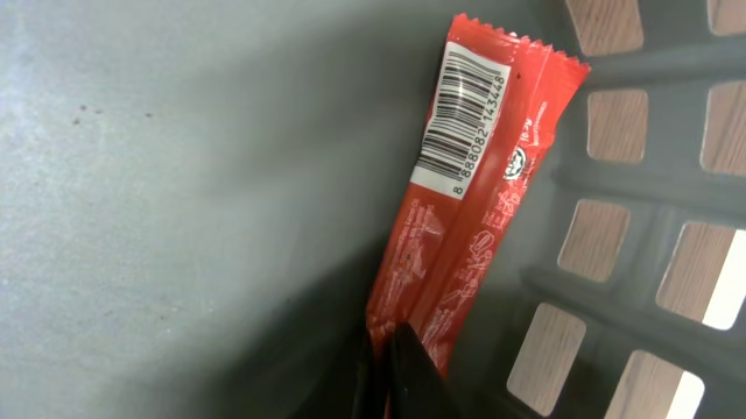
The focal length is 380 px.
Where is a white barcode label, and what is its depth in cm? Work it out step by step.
Position in the image: (472, 82)
Endpoints: (442, 193), (478, 56)
Size in pixels = sqrt((478 - 442)^2 + (193 - 56)^2) = 142 px
True size ≈ 3.3 cm
Depth = focal length * true size / size in pixels = 380 * 3.3 / 142 = 8.8 cm
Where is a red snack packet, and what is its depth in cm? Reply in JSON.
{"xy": [493, 62], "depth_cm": 8.6}
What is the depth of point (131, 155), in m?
0.066
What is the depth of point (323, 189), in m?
0.085
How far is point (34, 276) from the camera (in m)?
0.063
